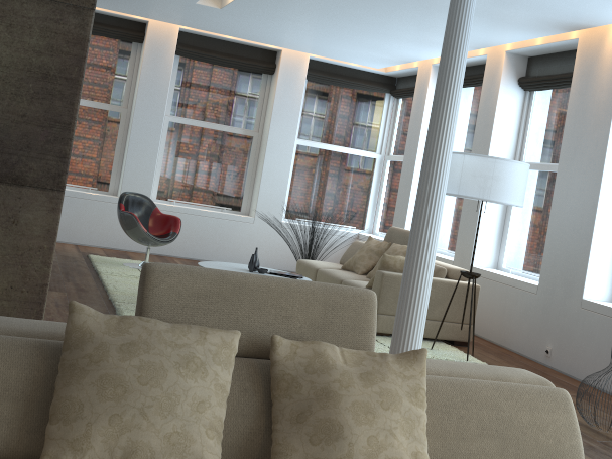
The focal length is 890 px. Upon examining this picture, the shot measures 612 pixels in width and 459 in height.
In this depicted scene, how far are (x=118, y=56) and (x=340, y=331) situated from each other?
9660 millimetres

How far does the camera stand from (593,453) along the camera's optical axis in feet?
16.9

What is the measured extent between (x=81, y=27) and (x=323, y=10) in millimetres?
4393

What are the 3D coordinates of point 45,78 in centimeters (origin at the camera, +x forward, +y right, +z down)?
(483, -140, -81)

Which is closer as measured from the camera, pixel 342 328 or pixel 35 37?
pixel 342 328

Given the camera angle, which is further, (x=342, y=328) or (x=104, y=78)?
(x=104, y=78)

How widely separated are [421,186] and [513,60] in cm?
470

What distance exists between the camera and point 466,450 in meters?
2.93

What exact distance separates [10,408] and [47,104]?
2677mm

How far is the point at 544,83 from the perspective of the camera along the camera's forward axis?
9007mm

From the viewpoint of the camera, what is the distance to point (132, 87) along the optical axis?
1192 cm

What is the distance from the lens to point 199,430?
2.53 meters

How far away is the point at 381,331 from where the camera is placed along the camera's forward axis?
317 inches

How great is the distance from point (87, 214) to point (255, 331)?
9155 millimetres

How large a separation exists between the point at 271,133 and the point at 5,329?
966 centimetres

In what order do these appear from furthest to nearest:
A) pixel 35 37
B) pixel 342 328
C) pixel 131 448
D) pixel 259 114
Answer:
pixel 259 114, pixel 35 37, pixel 342 328, pixel 131 448

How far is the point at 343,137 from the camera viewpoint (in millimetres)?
12897

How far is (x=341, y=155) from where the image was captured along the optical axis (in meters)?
12.9

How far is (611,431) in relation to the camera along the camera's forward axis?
19.0 feet

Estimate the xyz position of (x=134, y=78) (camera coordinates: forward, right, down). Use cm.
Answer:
(1191, -228, -202)

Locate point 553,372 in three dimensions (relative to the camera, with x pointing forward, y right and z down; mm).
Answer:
(7687, 2126, 1231)

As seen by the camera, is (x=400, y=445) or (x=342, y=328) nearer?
(x=400, y=445)

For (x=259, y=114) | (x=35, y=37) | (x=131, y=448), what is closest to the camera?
(x=131, y=448)
